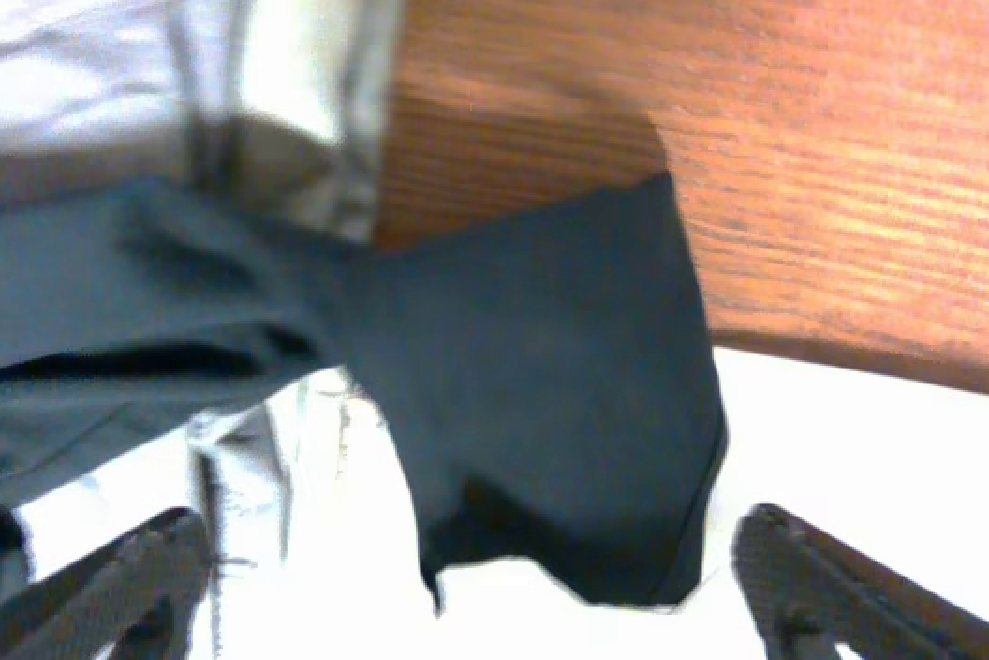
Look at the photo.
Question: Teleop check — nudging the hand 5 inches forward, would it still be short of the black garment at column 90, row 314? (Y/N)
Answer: N

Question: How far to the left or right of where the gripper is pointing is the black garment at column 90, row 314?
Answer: Left 4.3 inches

